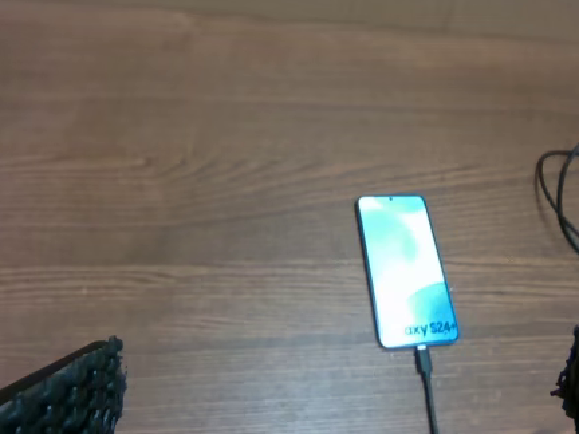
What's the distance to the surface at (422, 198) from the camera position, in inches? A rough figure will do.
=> approx. 18in
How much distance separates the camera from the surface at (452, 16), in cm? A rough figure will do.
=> approx. 61cm
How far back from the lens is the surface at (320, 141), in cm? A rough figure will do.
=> approx. 50cm
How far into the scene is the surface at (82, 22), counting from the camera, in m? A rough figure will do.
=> approx. 0.57m
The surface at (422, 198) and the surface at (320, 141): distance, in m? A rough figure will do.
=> approx. 0.13m
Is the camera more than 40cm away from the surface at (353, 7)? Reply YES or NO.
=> YES
